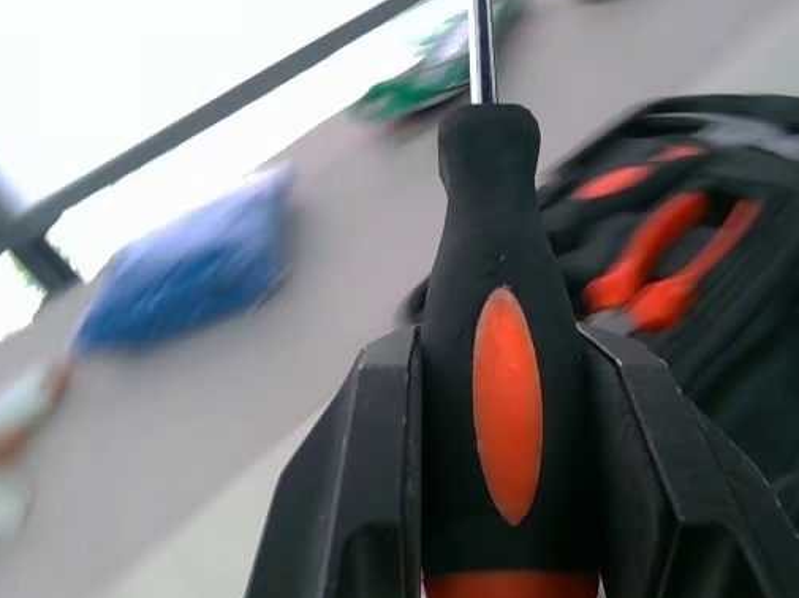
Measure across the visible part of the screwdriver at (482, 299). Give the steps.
Real size ≈ 1.9 cm
Edges: (427, 299), (567, 299)
Size in pixels = 567 − 427 = 140 px
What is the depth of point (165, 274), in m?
0.410
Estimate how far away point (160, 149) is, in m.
0.759
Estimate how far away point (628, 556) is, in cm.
6.6
